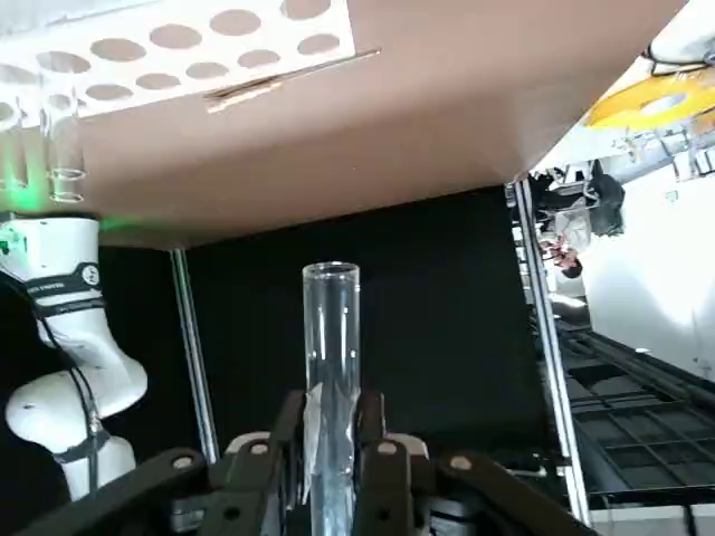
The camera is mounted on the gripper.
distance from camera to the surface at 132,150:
0.561m.
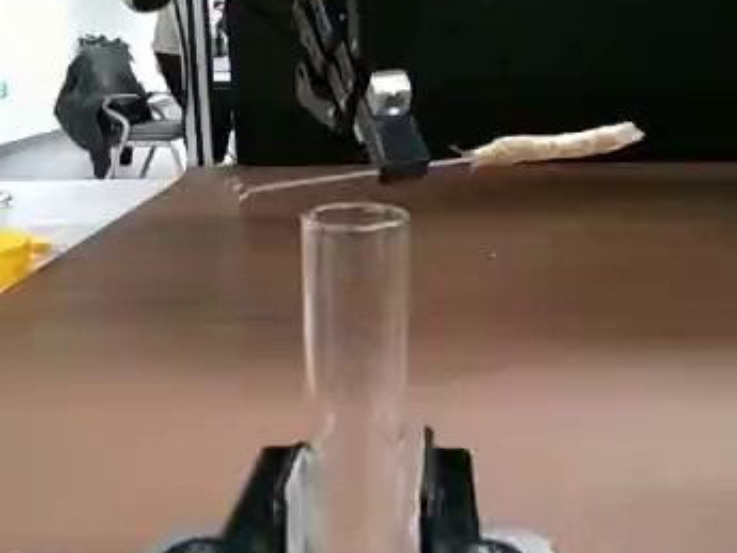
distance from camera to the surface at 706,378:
0.494m.
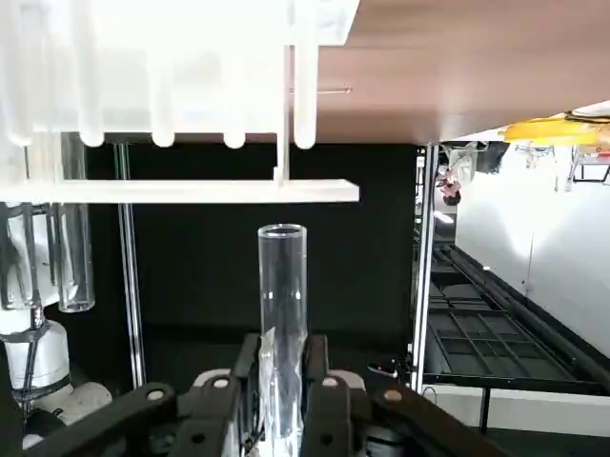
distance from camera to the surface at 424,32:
0.226m.
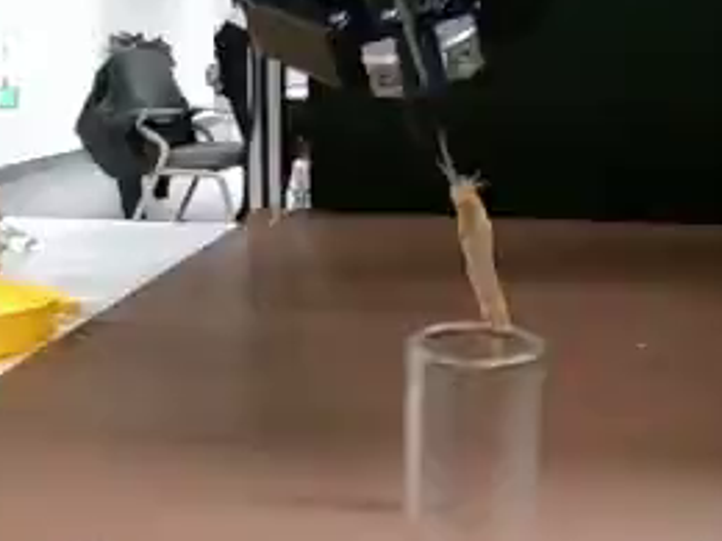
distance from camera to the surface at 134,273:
1.039m.
